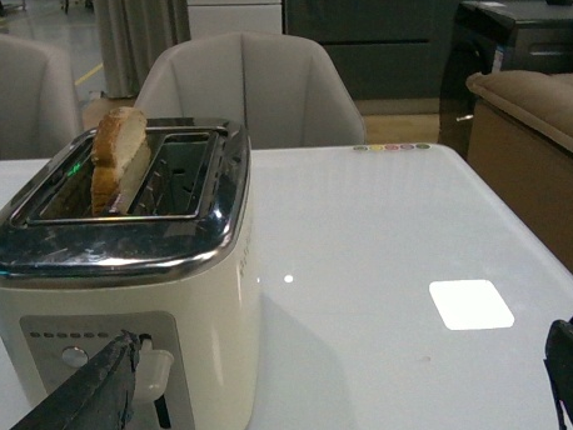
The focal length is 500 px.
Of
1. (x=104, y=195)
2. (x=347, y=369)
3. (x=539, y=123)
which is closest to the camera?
(x=104, y=195)

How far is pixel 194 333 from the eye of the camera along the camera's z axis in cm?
27.6

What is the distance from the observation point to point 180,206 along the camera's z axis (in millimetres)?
439

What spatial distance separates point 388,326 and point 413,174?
36.2cm

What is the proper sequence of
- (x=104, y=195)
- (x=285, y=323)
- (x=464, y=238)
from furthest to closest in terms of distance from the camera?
(x=464, y=238) > (x=285, y=323) > (x=104, y=195)

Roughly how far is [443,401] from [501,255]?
0.249 meters

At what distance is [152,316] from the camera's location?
26.2 centimetres

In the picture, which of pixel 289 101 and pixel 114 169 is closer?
pixel 114 169

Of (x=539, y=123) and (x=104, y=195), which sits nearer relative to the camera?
(x=104, y=195)

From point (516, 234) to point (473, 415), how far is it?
311mm

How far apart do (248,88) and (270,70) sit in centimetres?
6.1

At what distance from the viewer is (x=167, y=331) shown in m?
0.268

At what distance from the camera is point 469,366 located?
44.3 cm

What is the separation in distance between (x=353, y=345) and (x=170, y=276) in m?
0.263

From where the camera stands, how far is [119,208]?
32.4 centimetres

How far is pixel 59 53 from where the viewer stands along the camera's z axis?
104.7 centimetres

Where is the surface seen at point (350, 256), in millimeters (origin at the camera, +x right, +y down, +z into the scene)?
(77, 50, 597)

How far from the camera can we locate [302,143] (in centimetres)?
106.9

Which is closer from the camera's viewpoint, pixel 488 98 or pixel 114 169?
pixel 114 169

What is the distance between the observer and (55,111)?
39.27 inches

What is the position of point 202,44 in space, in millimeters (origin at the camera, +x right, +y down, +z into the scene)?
(-178, -359, 1052)

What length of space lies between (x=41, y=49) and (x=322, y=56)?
0.588 m

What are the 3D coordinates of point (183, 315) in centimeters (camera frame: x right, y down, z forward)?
(-5.6, 5.4, 26.7)
